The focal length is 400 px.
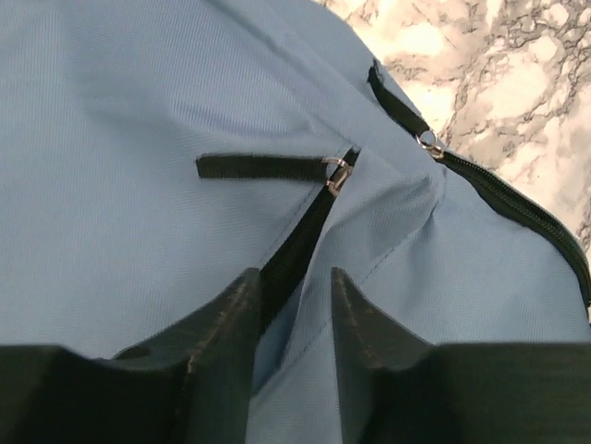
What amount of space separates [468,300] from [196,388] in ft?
0.502

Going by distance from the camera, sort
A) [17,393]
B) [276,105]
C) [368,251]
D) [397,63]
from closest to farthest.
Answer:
[17,393] < [368,251] < [276,105] < [397,63]

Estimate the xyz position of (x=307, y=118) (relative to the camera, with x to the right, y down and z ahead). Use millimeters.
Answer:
(6, -52, 201)

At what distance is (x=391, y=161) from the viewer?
19.1 cm

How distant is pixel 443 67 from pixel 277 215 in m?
0.235

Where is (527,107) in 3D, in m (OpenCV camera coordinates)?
(0.210, -0.103, 0.349)

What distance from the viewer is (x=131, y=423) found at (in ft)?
0.155

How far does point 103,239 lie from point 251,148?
0.287 feet

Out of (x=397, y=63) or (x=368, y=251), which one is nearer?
(x=368, y=251)

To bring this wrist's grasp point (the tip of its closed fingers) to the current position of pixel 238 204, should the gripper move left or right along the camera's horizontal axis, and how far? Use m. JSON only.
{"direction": "left", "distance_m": 0.028}

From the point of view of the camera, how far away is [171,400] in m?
0.052

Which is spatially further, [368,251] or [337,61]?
[337,61]

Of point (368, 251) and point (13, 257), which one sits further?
point (13, 257)

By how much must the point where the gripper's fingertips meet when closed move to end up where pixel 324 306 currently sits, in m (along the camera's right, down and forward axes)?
(0.013, 0.015, 0.020)

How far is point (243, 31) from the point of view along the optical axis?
205mm

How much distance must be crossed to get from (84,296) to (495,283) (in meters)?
0.199

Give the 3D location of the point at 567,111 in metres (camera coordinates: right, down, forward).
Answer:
(0.253, -0.103, 0.357)

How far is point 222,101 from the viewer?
0.203 metres

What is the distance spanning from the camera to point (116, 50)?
21.4 cm

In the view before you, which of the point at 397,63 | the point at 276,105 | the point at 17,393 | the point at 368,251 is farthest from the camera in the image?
the point at 397,63

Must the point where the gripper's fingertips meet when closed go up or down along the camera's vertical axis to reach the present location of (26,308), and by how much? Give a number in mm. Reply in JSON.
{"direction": "down", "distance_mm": 22}

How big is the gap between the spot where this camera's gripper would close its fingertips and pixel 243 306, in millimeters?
46

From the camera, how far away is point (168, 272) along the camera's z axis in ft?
0.654

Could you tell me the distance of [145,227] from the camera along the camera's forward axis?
205mm

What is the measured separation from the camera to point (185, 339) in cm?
8.3

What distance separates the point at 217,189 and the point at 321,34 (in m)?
0.102

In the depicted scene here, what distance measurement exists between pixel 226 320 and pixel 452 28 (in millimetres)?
355
